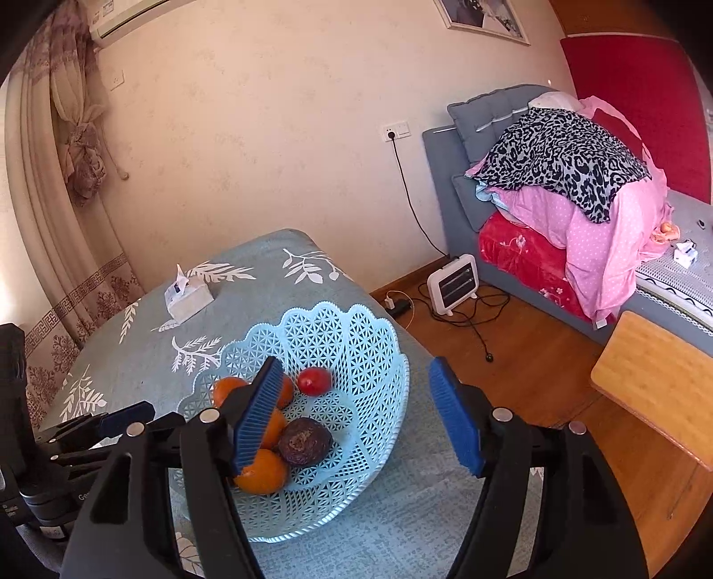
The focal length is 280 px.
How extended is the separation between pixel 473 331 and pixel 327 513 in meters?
1.281

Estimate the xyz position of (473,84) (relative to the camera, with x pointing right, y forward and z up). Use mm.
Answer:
(838, 1374, 1462)

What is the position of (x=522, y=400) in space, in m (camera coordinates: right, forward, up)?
(0.639, 0.837, -0.409)

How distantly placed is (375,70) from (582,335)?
172.6 centimetres

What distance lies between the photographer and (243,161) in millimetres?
1137

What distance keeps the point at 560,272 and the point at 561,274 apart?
1.0 cm

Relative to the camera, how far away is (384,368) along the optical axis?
0.199m

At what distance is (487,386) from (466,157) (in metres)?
1.266

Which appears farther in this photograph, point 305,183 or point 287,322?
point 305,183

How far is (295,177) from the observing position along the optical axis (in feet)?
4.143

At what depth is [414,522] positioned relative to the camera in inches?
4.57

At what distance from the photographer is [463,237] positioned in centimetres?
156.9

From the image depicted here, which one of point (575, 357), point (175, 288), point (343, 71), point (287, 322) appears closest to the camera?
point (287, 322)

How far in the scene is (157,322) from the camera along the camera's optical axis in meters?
0.503

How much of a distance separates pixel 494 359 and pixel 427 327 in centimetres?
40.9

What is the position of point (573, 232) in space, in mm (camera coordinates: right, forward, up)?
(862, 799, 235)

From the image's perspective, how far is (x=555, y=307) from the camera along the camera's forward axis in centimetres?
103.2

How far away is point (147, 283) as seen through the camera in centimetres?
114.6

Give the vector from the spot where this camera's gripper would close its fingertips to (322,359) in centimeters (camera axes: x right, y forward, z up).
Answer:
(-3.1, 12.9, -2.8)

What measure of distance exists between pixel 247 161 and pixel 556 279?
1514 mm

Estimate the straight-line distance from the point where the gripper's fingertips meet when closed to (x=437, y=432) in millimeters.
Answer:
102

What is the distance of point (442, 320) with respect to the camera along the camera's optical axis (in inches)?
54.15

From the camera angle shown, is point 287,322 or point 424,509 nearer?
point 424,509

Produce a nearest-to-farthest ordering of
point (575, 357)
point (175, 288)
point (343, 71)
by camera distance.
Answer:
point (175, 288) → point (575, 357) → point (343, 71)

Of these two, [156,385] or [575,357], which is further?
[575,357]

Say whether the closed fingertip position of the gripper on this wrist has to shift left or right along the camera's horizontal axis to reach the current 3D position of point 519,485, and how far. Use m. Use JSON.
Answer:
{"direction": "right", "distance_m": 0.040}

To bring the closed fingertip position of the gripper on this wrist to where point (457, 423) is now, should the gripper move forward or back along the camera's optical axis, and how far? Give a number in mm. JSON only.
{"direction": "back", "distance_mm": 48}
